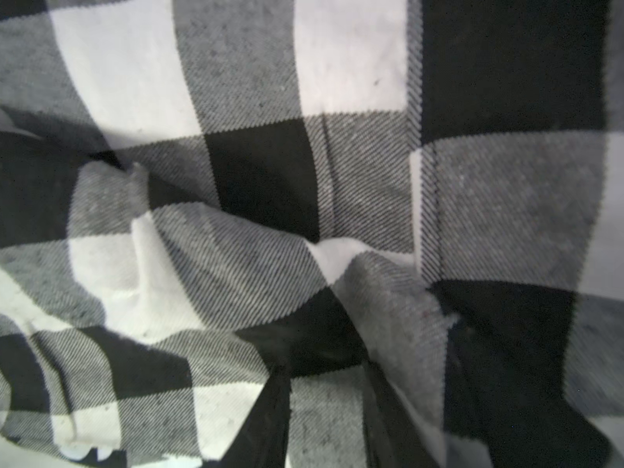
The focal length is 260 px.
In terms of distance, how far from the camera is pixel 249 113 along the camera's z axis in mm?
84

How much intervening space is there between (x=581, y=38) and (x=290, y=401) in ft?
0.435

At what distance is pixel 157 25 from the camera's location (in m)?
0.080

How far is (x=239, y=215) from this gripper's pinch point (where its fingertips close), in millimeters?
62

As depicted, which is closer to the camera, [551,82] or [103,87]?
[551,82]

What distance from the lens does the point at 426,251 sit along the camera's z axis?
0.081 meters

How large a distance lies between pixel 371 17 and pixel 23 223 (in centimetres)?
11.4

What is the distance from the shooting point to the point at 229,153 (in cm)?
8.9

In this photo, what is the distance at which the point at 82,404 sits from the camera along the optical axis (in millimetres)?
121

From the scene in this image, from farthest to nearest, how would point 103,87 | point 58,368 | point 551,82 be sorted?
1. point 58,368
2. point 103,87
3. point 551,82

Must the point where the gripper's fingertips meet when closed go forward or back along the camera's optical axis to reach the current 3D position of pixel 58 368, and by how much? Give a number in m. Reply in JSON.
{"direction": "forward", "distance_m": 0.022}

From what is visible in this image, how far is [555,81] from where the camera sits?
6.4 centimetres

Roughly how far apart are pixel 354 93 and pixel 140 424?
150 mm

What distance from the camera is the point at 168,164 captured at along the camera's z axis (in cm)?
9.1

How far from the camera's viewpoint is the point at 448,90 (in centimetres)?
7.0

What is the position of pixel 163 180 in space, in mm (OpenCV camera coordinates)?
(-50, -17, 91)

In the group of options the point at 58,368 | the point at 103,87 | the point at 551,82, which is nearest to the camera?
the point at 551,82

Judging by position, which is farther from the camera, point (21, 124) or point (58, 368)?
point (58, 368)

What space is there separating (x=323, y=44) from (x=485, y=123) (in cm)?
5.0

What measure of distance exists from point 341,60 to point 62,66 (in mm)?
90

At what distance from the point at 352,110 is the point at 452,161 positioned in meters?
0.032

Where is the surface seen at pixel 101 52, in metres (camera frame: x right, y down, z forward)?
(-0.066, -0.054, 0.084)

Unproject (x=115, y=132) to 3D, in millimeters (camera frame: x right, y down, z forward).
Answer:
(-66, -32, 90)

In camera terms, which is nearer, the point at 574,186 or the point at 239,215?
the point at 574,186

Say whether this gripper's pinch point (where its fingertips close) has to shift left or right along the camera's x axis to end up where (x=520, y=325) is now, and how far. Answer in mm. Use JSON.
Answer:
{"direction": "right", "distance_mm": 61}

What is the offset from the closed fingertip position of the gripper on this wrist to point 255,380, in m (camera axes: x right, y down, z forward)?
(-0.026, 0.007, 0.012)

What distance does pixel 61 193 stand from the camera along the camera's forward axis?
8.2cm
